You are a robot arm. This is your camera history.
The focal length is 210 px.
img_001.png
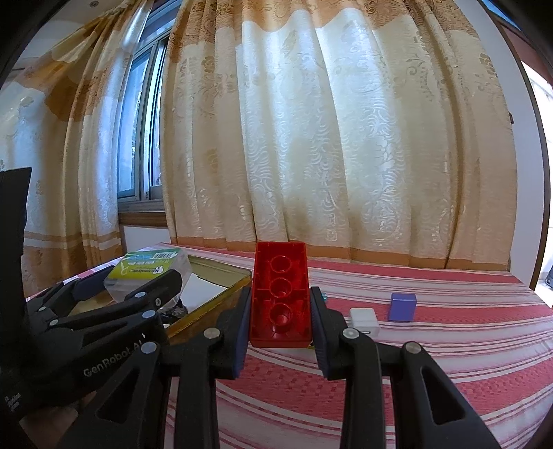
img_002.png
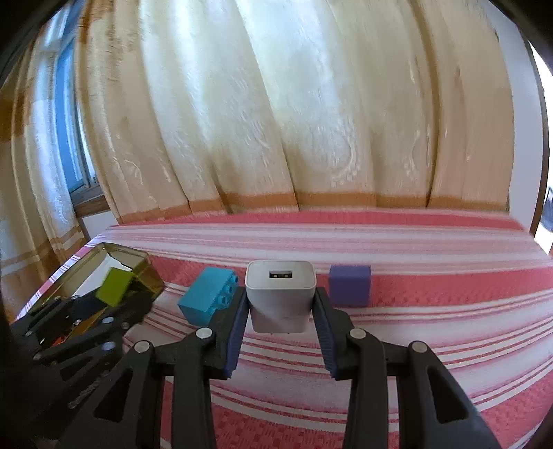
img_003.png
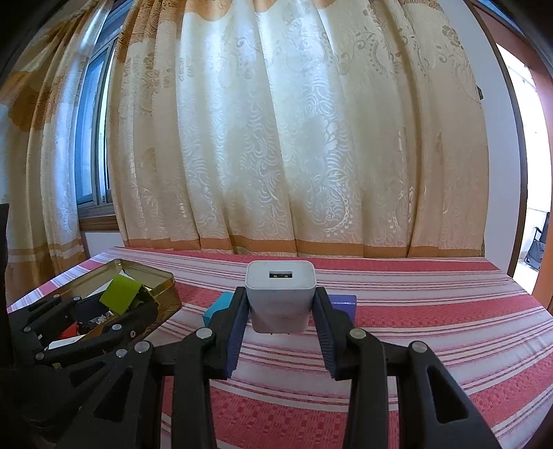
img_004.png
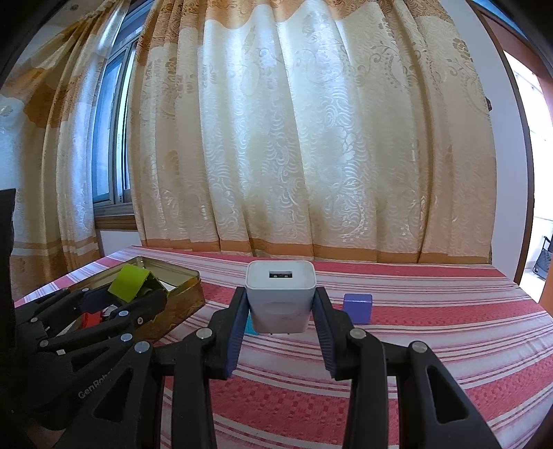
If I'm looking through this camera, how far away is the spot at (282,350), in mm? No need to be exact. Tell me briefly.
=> Depth: 225 millimetres.
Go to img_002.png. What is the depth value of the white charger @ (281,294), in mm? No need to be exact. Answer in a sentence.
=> It's about 106 millimetres away.
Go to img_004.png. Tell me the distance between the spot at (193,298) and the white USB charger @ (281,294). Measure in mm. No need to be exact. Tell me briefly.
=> approx 236 millimetres
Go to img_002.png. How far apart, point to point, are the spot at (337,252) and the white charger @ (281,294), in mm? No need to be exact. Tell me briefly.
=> roughly 187 millimetres
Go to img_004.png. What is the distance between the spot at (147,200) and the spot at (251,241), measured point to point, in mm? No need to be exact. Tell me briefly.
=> Somewhere around 371 millimetres.
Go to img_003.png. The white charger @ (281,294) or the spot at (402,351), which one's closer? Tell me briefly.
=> The spot at (402,351), I think.
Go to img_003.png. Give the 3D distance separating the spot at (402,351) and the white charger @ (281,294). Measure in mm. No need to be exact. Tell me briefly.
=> Just about 65 millimetres.
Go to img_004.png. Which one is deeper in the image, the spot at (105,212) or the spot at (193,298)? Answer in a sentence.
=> The spot at (105,212) is the more distant one.
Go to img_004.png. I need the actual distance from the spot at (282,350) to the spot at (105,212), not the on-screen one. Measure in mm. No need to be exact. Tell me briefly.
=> Roughly 1053 millimetres in a straight line.
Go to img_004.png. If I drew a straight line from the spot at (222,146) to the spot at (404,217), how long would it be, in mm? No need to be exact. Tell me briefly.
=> Straight line: 452 millimetres.
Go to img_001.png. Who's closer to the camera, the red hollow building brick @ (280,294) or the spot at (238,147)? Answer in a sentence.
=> The red hollow building brick @ (280,294) is closest.
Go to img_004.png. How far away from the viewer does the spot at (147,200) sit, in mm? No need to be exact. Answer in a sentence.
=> It's roughly 572 millimetres from the lens.
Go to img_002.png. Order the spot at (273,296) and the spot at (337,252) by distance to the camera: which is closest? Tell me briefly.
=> The spot at (273,296), by the look of it.
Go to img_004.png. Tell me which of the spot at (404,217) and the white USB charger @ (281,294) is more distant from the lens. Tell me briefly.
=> Farther: the spot at (404,217)
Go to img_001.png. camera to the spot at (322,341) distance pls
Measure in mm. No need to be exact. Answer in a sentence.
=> I'd estimate 76 millimetres.
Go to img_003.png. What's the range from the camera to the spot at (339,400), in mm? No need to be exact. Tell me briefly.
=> Around 144 millimetres.
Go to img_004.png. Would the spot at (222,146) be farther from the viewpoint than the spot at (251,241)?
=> No
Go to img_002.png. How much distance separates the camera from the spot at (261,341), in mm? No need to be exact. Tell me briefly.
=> About 176 millimetres from the camera.
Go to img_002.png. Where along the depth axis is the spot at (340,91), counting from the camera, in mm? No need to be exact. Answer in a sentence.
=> Its depth is about 264 millimetres.
